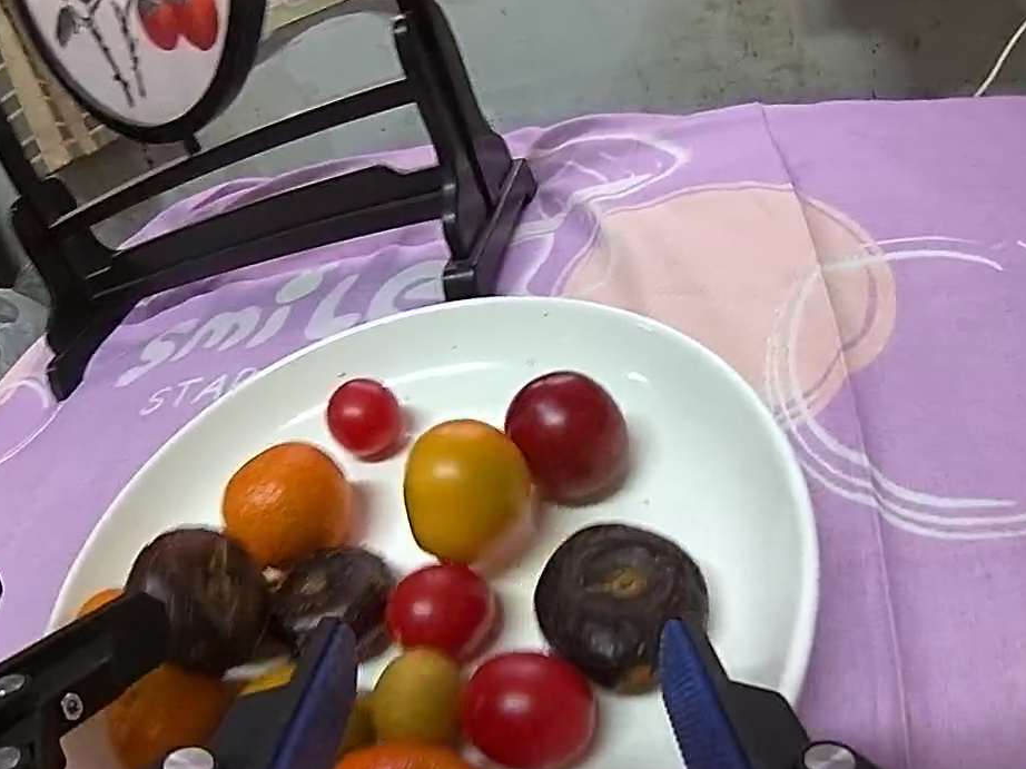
Input: To get to the red tomato @ <529, 711>, what vertical direction in the photo does the yellow-orange fruit @ <467, 489> need to move in?
Output: Down.
Input: Is the yellow-orange fruit @ <467, 489> less broad than 1 in?
Output: No.
